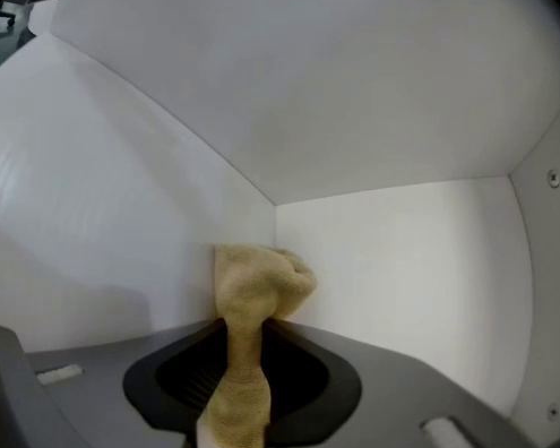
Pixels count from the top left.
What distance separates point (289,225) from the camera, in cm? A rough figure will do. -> 20
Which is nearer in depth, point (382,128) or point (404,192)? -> point (382,128)
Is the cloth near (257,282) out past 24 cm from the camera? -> nope
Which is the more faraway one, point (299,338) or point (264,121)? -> point (264,121)
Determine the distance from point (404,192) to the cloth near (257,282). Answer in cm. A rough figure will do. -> 17
